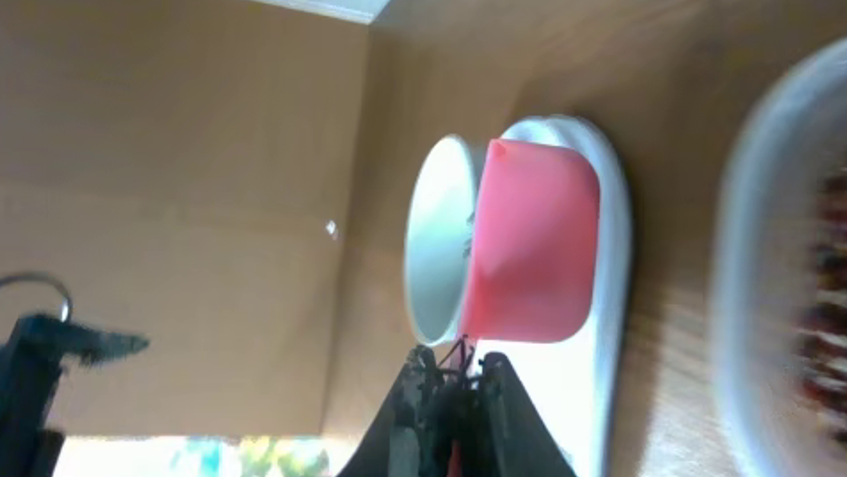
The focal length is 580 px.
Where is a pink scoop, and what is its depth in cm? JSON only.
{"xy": [529, 296], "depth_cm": 11.4}
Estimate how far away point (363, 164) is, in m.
1.041
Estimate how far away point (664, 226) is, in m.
0.285
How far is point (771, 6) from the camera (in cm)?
24.3
